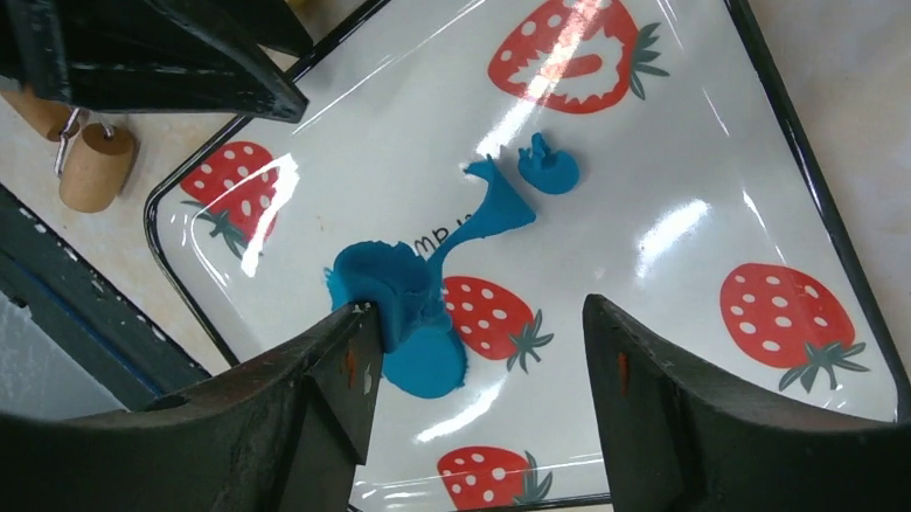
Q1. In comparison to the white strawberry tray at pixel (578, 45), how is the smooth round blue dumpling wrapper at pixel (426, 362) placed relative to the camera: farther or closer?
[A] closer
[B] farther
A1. [B] farther

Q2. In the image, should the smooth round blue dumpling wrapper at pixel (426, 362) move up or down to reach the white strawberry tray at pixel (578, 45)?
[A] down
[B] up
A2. [B] up

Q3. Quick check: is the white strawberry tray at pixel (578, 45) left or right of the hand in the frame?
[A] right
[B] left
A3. [A] right

